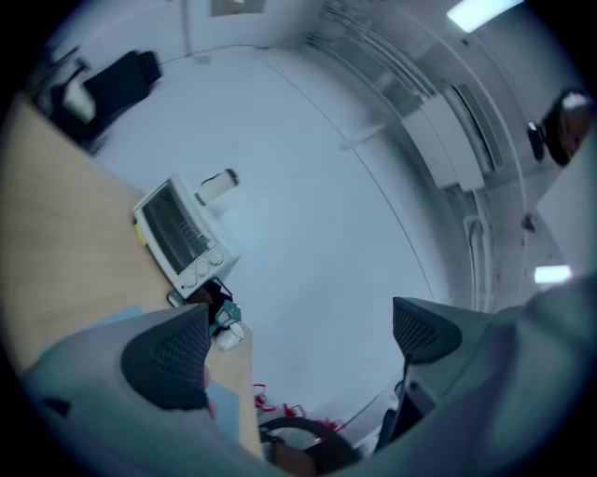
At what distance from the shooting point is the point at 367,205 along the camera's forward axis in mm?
1019

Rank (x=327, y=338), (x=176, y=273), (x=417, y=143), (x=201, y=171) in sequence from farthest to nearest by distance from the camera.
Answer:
(x=417, y=143), (x=327, y=338), (x=201, y=171), (x=176, y=273)

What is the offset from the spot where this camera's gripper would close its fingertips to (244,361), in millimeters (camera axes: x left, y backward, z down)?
(241, -326, 457)

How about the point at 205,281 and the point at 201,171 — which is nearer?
the point at 205,281

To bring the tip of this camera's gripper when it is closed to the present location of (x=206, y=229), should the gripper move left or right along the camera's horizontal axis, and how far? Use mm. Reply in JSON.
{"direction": "left", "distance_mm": 340}

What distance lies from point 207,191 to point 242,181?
0.281 m

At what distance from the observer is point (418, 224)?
1261 millimetres

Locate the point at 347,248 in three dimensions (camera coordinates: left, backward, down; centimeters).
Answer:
(-30.8, -93.3, 8.7)

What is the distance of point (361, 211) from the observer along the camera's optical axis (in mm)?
994

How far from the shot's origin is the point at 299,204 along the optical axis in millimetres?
849

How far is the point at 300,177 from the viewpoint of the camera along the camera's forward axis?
86.4cm

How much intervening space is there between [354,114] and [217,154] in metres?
1.294

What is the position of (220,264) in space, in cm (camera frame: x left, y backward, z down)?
(28.6, -44.8, 10.0)

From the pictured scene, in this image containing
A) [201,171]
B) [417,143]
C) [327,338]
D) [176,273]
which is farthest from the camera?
[417,143]

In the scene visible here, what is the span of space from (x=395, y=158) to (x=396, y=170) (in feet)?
0.473

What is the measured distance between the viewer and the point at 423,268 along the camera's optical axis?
1.232m

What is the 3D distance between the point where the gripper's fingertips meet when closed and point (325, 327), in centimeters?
93.8

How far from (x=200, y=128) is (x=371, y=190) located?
1.342m

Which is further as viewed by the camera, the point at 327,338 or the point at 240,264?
the point at 327,338

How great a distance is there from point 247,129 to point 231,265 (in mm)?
879

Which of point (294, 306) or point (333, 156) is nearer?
point (294, 306)

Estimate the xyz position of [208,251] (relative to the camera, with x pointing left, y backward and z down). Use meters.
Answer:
(0.328, -0.438, 0.054)

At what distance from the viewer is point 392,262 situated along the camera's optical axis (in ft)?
3.510

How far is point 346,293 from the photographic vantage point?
2.984 ft

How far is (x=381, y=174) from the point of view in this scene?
1.105m

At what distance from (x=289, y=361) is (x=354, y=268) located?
0.777 m

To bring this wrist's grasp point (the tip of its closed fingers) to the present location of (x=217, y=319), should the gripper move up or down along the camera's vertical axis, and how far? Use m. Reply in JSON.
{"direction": "down", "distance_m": 0.205}
